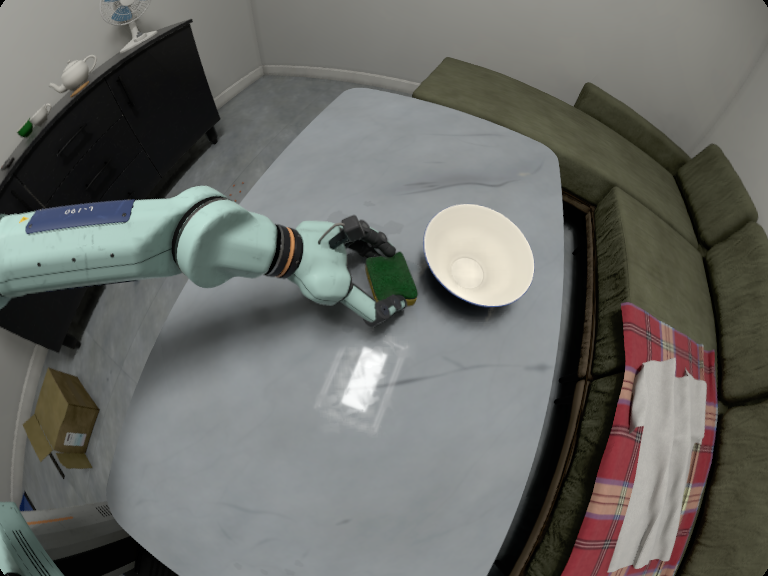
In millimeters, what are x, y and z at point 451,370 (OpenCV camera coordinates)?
(107, 130, 432)

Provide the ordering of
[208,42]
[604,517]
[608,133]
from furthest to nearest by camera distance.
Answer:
1. [208,42]
2. [608,133]
3. [604,517]

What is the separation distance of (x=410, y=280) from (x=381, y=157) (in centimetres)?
33.8

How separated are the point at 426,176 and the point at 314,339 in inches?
16.60

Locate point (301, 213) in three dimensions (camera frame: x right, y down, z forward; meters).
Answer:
(-0.164, -0.148, 0.540)

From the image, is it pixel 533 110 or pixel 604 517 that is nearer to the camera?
pixel 604 517

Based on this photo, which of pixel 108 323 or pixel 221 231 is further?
pixel 108 323

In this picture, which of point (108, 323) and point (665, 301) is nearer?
point (665, 301)

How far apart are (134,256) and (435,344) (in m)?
0.416

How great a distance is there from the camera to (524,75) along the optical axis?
1.289 m

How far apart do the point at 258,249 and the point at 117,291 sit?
1.399m

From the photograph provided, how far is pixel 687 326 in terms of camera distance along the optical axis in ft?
1.986

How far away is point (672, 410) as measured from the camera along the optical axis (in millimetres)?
446

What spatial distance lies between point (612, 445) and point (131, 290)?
73.63 inches

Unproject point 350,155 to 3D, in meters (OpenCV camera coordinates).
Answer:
(-0.078, -0.310, 0.620)

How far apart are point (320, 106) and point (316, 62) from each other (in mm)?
538

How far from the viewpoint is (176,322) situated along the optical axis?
1.411 feet

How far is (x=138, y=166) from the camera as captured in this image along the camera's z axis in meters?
0.914

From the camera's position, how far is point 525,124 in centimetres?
93.4

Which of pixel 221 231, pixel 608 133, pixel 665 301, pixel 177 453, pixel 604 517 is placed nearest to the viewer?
pixel 221 231

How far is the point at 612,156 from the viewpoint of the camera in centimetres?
94.8

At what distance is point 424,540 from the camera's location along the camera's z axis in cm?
31.4

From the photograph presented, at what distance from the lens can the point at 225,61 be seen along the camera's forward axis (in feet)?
4.593
